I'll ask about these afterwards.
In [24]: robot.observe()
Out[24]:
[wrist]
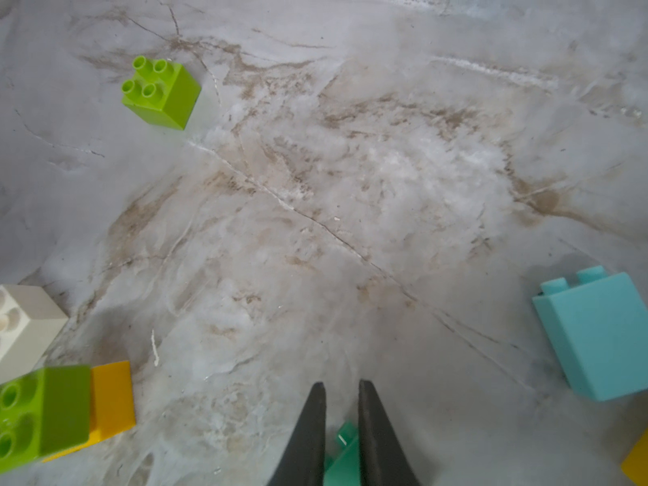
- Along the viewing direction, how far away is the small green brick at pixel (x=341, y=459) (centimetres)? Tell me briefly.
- It's about 11 centimetres away.
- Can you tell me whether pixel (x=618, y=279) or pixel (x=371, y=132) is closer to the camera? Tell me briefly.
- Pixel (x=618, y=279) is nearer.
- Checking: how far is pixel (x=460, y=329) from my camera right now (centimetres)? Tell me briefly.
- 12 centimetres.
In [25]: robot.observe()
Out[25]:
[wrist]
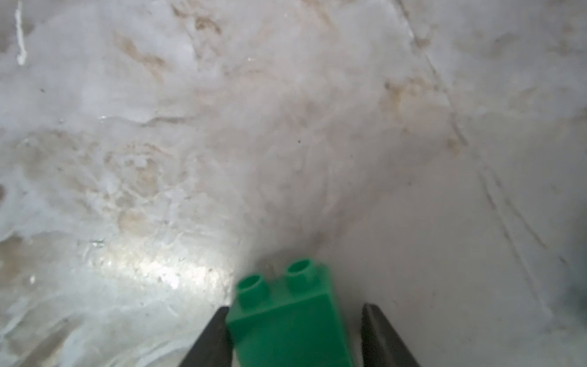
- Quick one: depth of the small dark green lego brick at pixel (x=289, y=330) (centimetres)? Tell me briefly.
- I'd estimate 9 centimetres.
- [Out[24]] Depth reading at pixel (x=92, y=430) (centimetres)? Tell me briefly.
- Approximately 13 centimetres.
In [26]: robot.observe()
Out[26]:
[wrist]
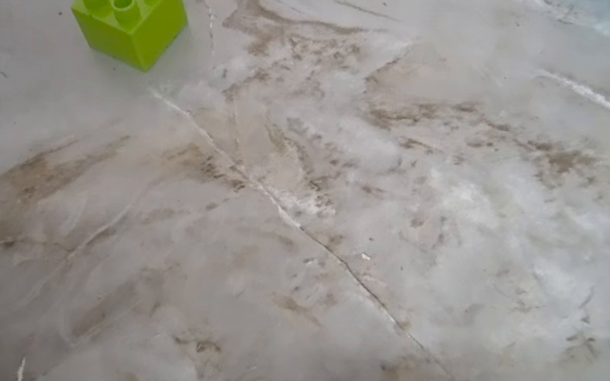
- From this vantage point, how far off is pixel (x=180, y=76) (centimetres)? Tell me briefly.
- Pixel (x=180, y=76) sits about 23 centimetres away.
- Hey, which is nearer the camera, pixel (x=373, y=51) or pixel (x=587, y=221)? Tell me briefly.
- Pixel (x=587, y=221) is the nearer one.
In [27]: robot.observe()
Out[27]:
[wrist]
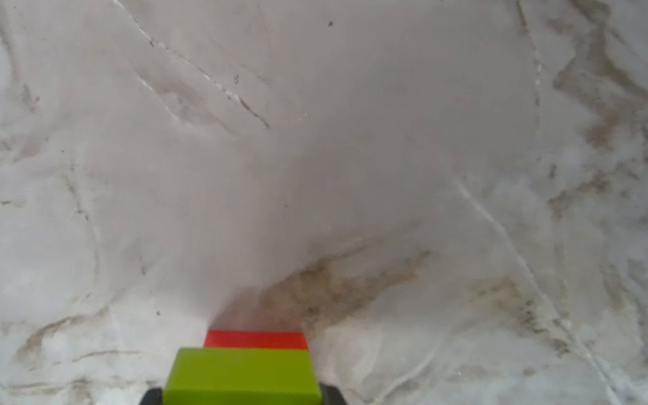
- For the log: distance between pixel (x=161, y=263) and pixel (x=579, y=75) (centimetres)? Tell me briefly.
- I get 15 centimetres.
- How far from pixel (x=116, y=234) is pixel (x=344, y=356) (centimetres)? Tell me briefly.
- I get 8 centimetres.
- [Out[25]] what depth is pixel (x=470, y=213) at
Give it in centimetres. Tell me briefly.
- Roughly 9 centimetres from the viewpoint.
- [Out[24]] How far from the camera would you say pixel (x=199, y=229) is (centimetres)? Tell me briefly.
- The depth is 17 centimetres.
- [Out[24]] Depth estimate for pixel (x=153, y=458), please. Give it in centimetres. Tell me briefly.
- About 14 centimetres.
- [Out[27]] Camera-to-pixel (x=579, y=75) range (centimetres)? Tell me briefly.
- The camera is 16 centimetres from pixel (x=579, y=75).
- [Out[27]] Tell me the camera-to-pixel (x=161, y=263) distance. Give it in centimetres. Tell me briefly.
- Approximately 14 centimetres.
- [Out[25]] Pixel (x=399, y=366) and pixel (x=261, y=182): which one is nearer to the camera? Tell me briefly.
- Going with pixel (x=399, y=366).
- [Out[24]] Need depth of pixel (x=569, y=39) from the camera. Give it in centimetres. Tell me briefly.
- The depth is 14 centimetres.
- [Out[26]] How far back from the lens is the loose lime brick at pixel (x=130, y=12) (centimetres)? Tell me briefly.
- The depth is 21 centimetres.
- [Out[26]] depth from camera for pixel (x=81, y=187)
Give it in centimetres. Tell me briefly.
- Estimated at 20 centimetres.
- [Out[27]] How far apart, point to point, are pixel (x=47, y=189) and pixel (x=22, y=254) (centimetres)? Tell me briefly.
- It's about 2 centimetres.
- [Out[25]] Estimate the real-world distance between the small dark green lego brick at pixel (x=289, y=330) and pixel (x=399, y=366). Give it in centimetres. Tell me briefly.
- Roughly 3 centimetres.
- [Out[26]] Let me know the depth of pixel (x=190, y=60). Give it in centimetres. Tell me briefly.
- The camera is 23 centimetres from pixel (x=190, y=60).
